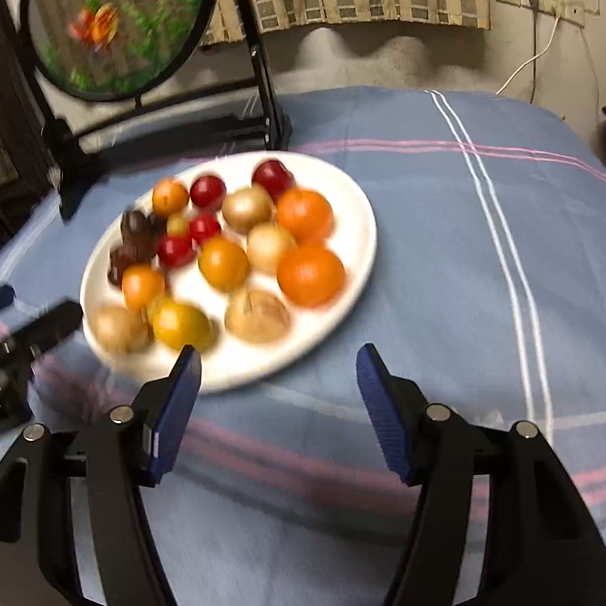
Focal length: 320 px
Q1. If this photo were placed immediately to the left of another photo, would the plate at pixel (156, 361) be closer to the join than to this photo's outer edge?
A1. no

Q2. Someone directly behind the camera, looking where it looks, wants to face the plate at pixel (156, 361). Should they turn right or left?
A2. left

Q3. A speaker who always confuses left and right asks for 'the right one' of the red tomato at pixel (176, 250) and the orange at pixel (309, 271) in this picture. Which do they actually want, the red tomato at pixel (176, 250) or the orange at pixel (309, 271)?
A3. the red tomato

Q4. If I put my fingers on the left side of the red tomato at pixel (176, 250), from the camera's view, are they between the red tomato at pixel (176, 250) and the orange at pixel (309, 271)?
A4. no

